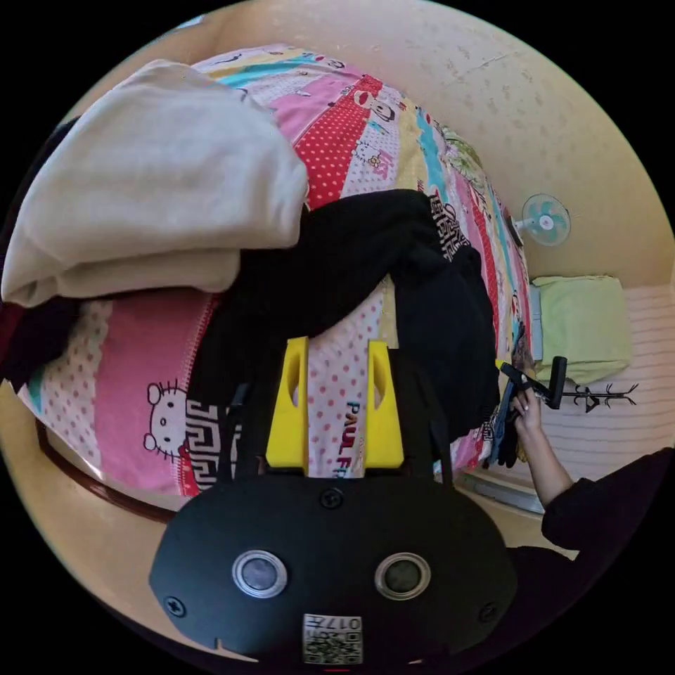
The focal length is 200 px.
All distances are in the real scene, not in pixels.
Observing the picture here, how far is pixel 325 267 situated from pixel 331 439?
211mm

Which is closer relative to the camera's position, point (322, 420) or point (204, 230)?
point (204, 230)

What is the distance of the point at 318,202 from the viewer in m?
0.24

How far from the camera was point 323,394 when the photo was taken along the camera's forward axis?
0.751 ft

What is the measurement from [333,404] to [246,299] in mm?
156

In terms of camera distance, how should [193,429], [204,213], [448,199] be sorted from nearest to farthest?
[204,213]
[193,429]
[448,199]

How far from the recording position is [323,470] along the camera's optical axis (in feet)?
0.73

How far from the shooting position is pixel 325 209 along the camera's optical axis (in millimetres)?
232

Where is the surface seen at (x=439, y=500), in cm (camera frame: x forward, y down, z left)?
(4.4, 4.6, -3.0)

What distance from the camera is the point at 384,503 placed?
44 millimetres

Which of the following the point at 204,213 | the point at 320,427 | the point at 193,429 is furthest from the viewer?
the point at 320,427

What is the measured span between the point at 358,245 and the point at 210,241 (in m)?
0.20

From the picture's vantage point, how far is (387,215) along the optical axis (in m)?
0.27

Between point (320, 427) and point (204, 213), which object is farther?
point (320, 427)

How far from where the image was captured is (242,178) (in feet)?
0.31

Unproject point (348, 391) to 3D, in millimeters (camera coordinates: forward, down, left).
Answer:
(246, 58, -11)

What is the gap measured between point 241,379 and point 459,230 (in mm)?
623

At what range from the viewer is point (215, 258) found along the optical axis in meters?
0.12

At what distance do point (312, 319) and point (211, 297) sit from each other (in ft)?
0.38

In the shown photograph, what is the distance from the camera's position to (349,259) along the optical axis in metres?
0.24

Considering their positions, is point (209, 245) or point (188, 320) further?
point (188, 320)

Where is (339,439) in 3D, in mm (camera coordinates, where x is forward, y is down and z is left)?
(236, 121, 0)

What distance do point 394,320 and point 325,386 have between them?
14.2cm
